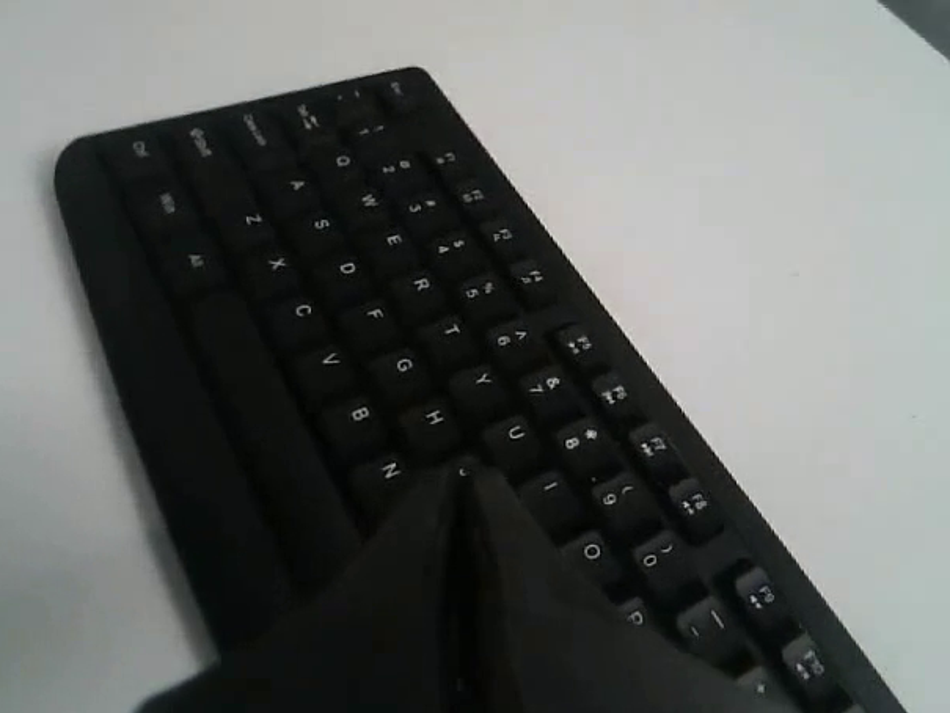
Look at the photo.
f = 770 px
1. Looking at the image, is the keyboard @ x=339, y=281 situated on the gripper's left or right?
left
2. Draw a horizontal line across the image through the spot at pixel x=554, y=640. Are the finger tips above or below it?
above
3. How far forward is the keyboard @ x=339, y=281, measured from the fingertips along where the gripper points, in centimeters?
13.1
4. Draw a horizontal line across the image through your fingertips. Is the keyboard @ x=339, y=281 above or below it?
above
